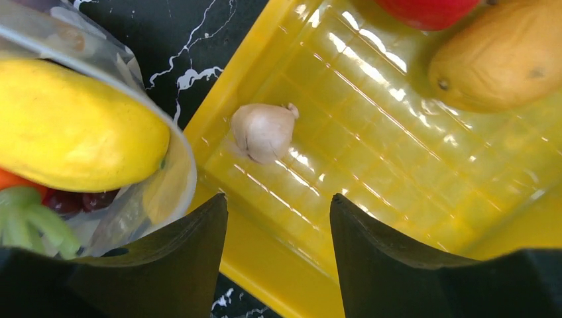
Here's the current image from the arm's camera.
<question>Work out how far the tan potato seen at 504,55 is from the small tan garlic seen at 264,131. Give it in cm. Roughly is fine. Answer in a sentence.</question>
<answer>The segment joining the tan potato seen at 504,55 and the small tan garlic seen at 264,131 has a length of 14 cm.</answer>
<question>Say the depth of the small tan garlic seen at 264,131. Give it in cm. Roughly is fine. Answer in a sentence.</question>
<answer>The depth of the small tan garlic seen at 264,131 is 19 cm.</answer>
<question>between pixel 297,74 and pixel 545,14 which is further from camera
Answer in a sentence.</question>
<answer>In terms of distance to the camera, between pixel 297,74 and pixel 545,14 the larger belongs to pixel 297,74.</answer>
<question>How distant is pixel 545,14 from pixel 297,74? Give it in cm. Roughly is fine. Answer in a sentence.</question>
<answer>The distance separating pixel 297,74 and pixel 545,14 is roughly 14 cm.</answer>
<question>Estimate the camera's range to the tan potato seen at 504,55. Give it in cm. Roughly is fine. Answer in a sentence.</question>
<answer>Judging by eye, the tan potato seen at 504,55 is 14 cm from the camera.</answer>
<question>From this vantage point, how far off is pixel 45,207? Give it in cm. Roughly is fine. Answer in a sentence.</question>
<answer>The camera sees pixel 45,207 at a depth of 16 cm.</answer>
